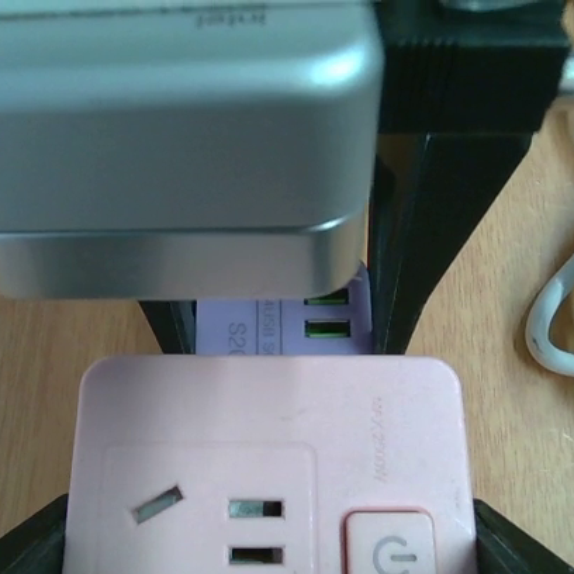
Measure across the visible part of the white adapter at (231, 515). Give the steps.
True span ≈ 5.8 cm
Edges: (68, 515), (473, 515)
Span in the image = 473 - 68 = 405 px
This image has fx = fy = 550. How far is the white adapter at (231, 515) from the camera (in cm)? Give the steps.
Depth = focal length × true span / span in the image = 550 × 5.8 / 405 = 7.9 cm
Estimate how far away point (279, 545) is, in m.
0.076
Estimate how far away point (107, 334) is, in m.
0.186
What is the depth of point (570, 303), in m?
0.181
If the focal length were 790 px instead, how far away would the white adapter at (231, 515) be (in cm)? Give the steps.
Depth = focal length × true span / span in the image = 790 × 5.8 / 405 = 11.3 cm
